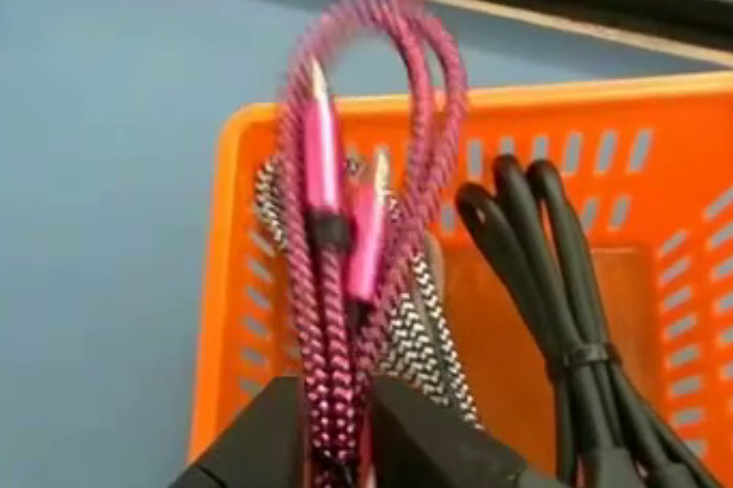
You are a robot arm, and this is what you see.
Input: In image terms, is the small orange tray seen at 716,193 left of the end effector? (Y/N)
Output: N.
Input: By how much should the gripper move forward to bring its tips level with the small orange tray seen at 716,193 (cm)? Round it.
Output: Roughly 5 centimetres.
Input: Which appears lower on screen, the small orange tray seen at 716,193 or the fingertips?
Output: The fingertips.
